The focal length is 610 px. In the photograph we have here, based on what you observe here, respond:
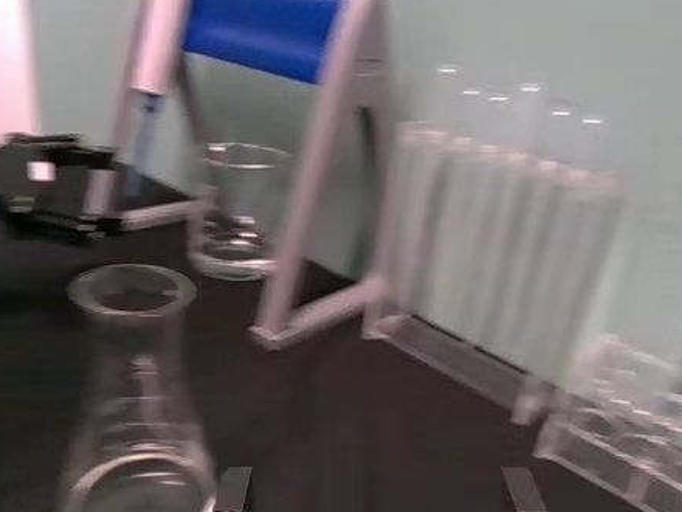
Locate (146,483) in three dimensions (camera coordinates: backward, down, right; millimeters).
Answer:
(-285, 108, -93)

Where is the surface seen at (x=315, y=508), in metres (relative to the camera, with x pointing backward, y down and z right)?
(-0.346, 0.146, -0.015)

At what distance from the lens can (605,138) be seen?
43.7 cm

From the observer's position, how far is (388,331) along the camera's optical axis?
538 mm

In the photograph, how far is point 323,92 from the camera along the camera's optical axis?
461mm

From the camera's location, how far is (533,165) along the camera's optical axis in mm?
424

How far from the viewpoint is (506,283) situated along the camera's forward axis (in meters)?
0.505

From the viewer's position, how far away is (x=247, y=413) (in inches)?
16.46

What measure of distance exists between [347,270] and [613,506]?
35.0cm

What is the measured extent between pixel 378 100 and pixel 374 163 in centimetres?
5.9

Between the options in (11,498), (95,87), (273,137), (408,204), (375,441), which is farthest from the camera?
(95,87)

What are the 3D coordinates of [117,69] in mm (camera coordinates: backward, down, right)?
(-870, -261, -313)

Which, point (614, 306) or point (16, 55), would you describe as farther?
point (16, 55)

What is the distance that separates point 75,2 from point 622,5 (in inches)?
30.67

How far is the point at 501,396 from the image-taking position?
46.9 cm

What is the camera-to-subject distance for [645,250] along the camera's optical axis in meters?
0.432

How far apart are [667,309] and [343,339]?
25.2 centimetres

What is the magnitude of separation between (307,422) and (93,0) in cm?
72.4

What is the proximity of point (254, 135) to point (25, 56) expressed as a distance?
576 millimetres

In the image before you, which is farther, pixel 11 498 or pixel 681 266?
pixel 681 266

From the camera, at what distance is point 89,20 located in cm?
88.9

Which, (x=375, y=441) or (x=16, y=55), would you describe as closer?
(x=375, y=441)

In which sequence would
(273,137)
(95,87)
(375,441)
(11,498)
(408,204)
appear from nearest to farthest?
1. (11,498)
2. (375,441)
3. (408,204)
4. (273,137)
5. (95,87)
